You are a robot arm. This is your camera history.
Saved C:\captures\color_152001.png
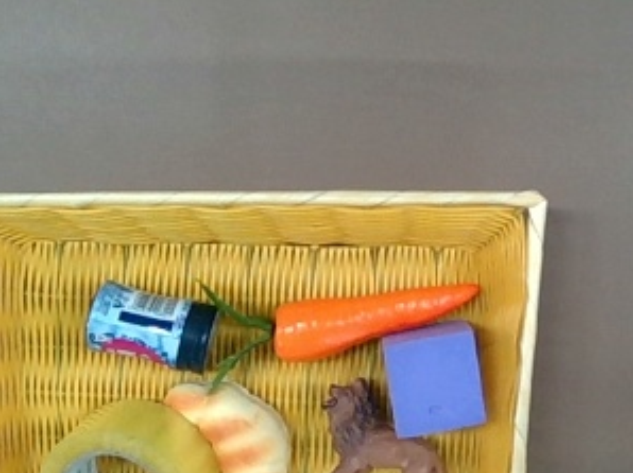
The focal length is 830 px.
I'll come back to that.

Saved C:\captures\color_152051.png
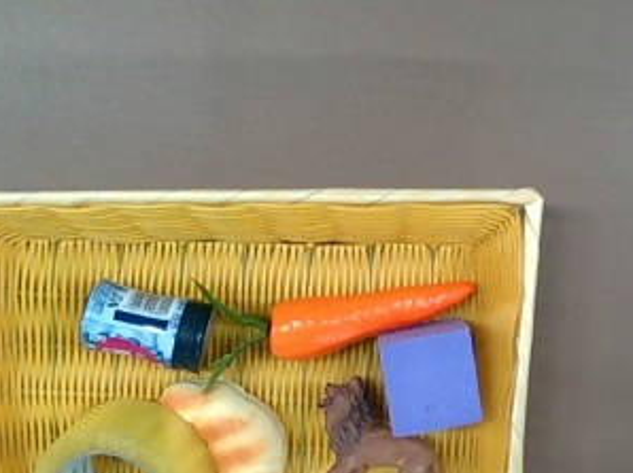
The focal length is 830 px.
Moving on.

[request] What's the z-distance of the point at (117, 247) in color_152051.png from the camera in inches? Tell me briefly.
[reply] The point at (117, 247) in color_152051.png sits about 23.1 inches away.
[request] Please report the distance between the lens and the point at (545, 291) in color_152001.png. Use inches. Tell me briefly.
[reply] I'd say 22.3 inches.
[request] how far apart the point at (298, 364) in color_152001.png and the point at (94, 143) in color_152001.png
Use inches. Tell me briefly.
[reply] Roughly 8.2 inches in a straight line.
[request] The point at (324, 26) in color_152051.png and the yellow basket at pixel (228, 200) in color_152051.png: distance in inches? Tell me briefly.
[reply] Just about 5.6 inches.
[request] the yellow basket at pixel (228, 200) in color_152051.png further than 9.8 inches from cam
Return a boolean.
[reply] true
